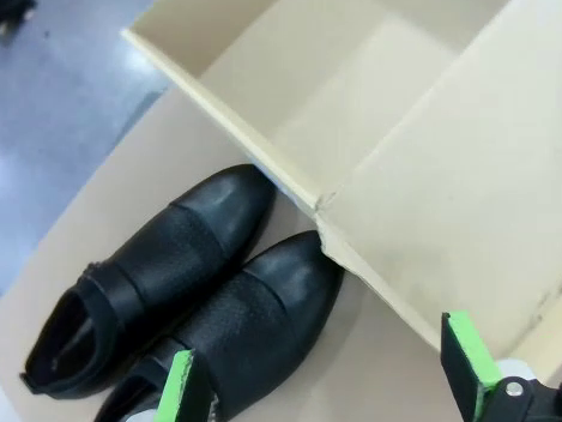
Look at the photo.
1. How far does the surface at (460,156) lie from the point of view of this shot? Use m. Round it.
0.25 m
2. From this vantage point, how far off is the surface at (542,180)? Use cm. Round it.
27 cm
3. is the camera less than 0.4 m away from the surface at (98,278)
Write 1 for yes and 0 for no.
1
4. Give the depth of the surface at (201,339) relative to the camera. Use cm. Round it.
31 cm
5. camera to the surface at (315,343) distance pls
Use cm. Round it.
35 cm
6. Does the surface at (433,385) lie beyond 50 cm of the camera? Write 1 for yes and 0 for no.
0
